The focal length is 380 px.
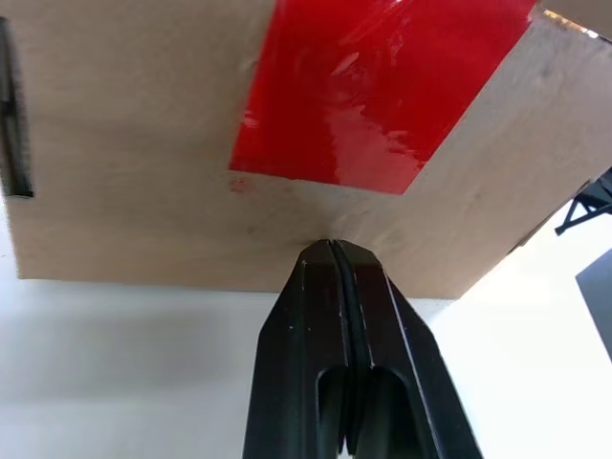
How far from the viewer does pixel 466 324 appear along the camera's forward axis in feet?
0.428

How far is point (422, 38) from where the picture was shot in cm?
6.0

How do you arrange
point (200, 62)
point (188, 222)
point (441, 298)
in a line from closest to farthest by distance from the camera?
point (200, 62) → point (188, 222) → point (441, 298)

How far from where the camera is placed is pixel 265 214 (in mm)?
83

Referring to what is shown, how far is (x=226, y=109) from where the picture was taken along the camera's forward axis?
0.206ft

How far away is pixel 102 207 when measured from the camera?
0.073 metres

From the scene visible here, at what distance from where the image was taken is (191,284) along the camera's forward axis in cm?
9.5

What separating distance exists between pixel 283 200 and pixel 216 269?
0.026 metres

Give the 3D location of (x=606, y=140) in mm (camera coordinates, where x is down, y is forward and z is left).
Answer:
(-22, 91, -74)

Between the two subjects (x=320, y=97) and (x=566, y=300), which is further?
(x=566, y=300)

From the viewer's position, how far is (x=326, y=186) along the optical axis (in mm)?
81

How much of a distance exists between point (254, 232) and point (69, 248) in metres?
0.039

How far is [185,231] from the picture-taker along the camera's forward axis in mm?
82

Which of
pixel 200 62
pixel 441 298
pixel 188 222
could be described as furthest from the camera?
pixel 441 298

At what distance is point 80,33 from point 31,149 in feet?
0.072

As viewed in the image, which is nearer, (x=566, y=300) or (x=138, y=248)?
(x=138, y=248)

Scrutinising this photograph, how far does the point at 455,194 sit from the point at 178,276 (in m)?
0.071

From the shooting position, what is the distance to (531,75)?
7.1cm

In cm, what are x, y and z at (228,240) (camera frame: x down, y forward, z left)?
(0.2, 8.7, 1.8)

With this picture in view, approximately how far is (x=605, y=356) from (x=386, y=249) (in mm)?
118

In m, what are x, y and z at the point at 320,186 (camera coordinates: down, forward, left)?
(-0.009, 0.080, -0.003)

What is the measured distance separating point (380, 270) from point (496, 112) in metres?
0.040
